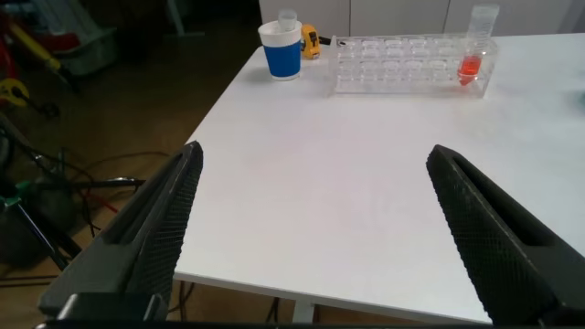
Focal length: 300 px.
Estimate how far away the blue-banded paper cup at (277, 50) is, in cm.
53.3
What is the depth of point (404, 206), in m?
0.308
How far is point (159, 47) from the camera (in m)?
3.090
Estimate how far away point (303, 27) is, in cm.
60.4
